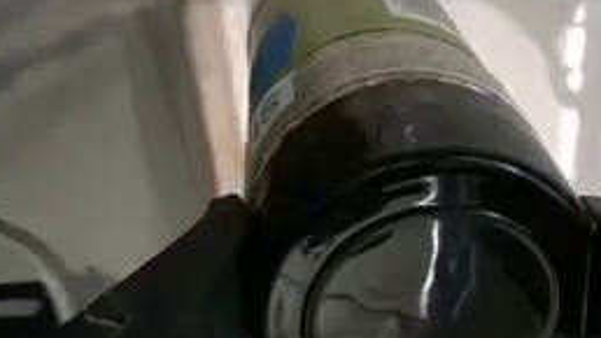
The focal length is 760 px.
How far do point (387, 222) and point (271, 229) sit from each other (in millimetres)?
15

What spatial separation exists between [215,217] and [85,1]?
12.7cm

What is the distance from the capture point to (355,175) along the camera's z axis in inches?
3.55

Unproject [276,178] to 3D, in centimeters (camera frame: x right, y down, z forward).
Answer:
(-0.3, 0.1, 10.3)

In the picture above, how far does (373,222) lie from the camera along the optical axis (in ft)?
0.303

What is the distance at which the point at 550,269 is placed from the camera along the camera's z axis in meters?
0.095

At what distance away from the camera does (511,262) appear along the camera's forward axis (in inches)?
3.71

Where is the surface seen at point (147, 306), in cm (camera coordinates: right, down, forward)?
(-1.5, 1.3, 7.6)

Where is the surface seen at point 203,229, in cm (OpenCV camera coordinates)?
(-1.2, 0.7, 9.7)

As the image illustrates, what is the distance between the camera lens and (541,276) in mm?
95

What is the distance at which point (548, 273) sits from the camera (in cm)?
9.5

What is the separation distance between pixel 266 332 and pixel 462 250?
26 millimetres

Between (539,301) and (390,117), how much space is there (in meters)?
0.030

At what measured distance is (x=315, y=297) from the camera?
96mm

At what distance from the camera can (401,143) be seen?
3.62 inches

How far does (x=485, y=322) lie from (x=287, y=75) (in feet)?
0.164

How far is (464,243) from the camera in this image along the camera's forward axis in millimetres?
94

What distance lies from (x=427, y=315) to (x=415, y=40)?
4.6 centimetres
